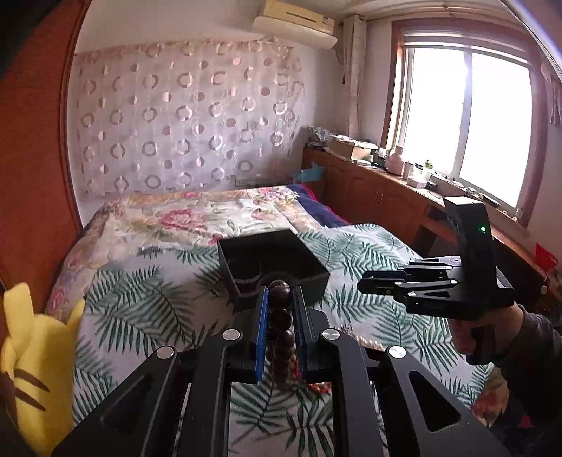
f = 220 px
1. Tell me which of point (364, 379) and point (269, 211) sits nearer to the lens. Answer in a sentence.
Point (364, 379) is closer.
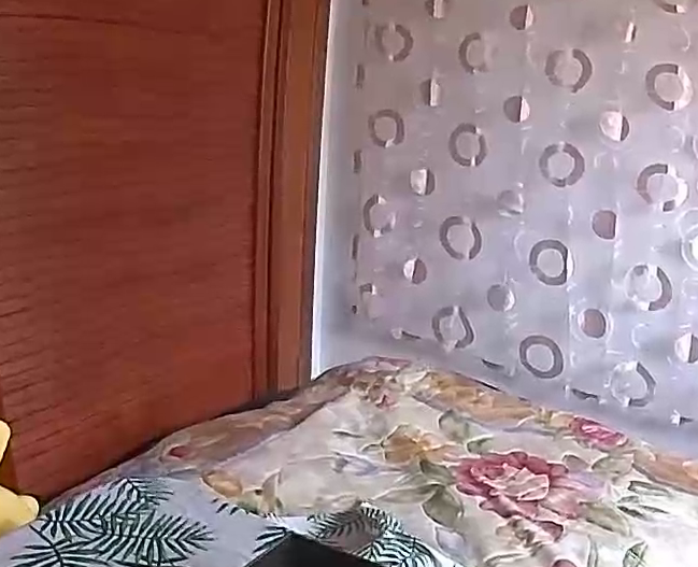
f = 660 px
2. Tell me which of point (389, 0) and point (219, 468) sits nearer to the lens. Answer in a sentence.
Point (219, 468) is closer.
